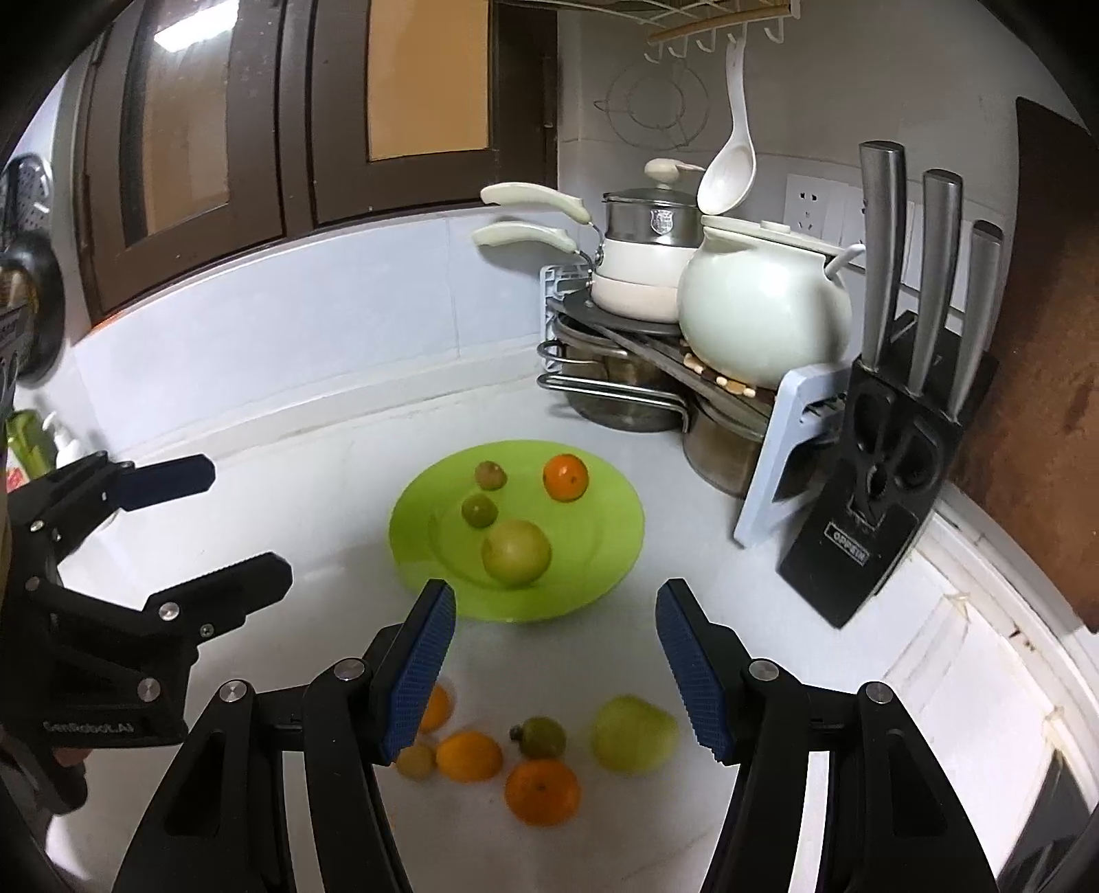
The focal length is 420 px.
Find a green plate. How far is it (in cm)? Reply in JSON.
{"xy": [597, 534], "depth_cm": 35.4}
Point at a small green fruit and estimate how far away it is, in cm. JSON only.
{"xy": [540, 736], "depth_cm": 20.4}
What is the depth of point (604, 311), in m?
0.46
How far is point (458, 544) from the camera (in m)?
0.35
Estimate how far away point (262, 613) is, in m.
0.28
